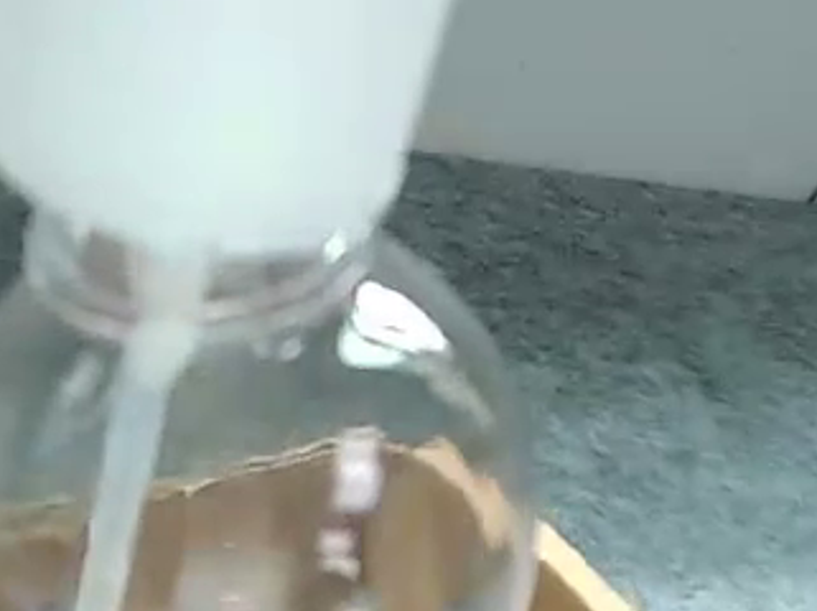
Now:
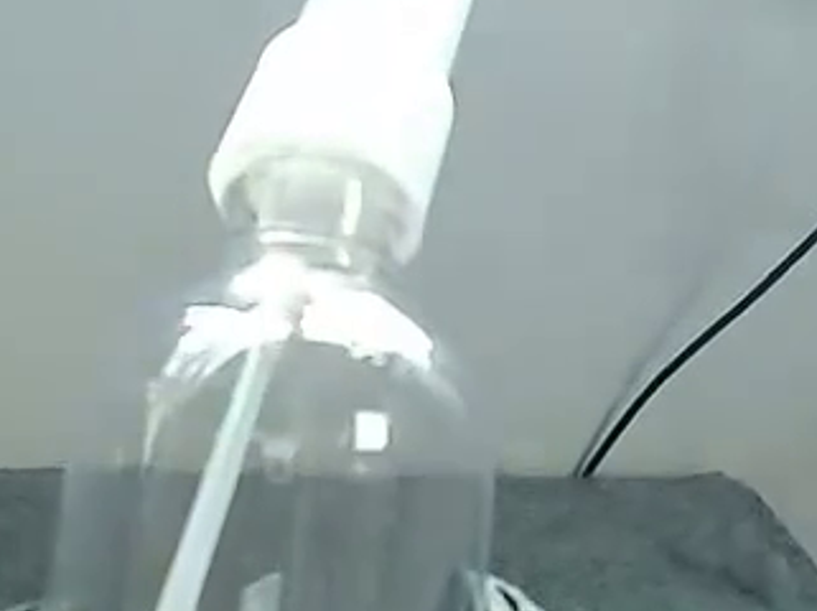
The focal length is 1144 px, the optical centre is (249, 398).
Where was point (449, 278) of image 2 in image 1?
out of view
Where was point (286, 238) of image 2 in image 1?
moved
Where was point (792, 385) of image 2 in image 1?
out of view
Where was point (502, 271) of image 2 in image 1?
out of view
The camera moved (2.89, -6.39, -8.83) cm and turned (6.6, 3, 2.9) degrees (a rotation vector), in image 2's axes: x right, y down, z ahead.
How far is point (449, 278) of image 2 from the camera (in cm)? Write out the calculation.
In image 1: out of view, so can't triangulate
Depth ~ 41.8 cm
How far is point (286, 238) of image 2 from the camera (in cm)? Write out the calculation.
In image 1: it moved, so can't triangulate
Depth ~ 13.5 cm
